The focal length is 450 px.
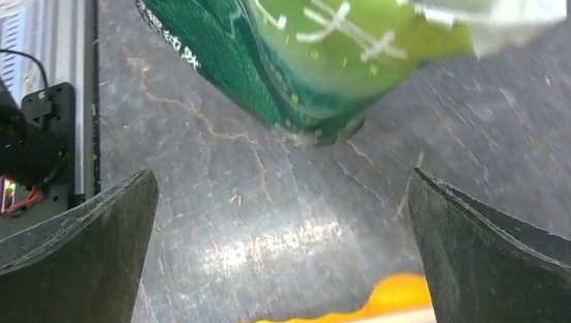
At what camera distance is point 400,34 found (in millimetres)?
149

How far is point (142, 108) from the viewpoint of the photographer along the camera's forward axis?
1.678ft

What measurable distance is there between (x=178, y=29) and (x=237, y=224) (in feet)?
0.67

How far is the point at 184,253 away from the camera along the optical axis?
0.44m

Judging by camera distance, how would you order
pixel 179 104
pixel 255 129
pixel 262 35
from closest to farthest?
pixel 262 35, pixel 255 129, pixel 179 104

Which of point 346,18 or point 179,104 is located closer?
point 346,18

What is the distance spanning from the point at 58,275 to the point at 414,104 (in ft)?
1.28

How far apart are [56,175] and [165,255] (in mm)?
161

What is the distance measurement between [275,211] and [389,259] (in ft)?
0.37

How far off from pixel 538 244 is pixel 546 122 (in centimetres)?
36.2

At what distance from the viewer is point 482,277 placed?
9.6 centimetres

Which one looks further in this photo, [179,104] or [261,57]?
[179,104]

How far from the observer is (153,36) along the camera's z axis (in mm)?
544

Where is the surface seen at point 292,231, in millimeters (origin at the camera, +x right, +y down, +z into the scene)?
(7, 64, 421)

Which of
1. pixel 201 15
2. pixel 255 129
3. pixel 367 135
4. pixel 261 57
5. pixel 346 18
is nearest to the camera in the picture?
pixel 346 18

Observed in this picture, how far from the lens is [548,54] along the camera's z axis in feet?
1.36

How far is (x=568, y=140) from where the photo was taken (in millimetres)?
385

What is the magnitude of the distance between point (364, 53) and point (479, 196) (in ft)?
0.88

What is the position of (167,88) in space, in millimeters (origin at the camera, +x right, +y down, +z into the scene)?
(-137, -85, 512)

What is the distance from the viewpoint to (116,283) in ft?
0.38

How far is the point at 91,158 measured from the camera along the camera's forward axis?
511mm

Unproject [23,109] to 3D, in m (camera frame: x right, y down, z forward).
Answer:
(-0.319, -0.064, 0.538)

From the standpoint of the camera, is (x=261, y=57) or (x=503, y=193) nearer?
(x=261, y=57)
